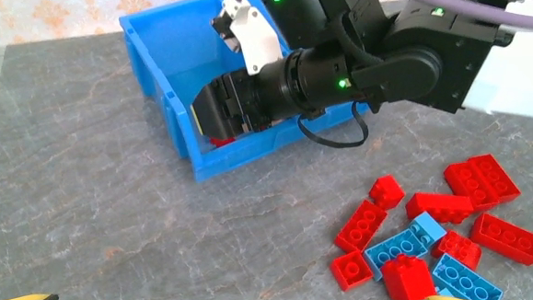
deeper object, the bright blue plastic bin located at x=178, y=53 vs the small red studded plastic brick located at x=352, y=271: the bright blue plastic bin
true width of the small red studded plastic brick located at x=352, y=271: 38 millimetres
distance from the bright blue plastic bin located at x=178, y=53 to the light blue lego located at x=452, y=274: 473 millimetres
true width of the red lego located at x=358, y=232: 31 millimetres
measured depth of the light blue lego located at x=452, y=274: 387 millimetres
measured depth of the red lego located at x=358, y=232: 409 millimetres
